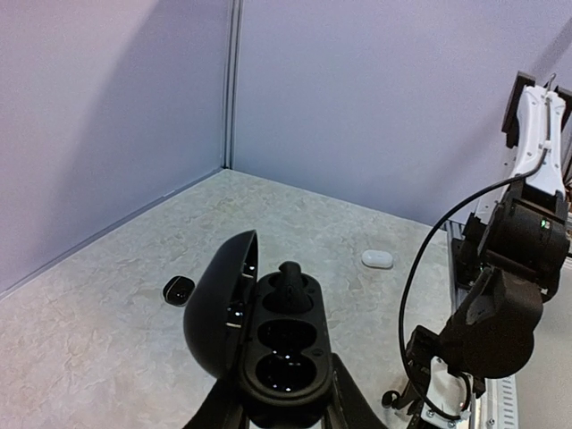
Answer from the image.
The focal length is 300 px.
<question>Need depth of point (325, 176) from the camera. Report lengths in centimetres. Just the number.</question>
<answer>91.5</answer>
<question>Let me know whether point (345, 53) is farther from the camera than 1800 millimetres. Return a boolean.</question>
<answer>false</answer>
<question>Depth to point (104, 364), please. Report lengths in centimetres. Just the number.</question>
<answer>33.0</answer>
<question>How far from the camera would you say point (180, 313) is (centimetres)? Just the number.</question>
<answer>43.9</answer>
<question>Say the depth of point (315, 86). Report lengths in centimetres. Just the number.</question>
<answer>81.4</answer>
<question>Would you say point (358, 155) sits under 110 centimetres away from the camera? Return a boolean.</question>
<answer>true</answer>
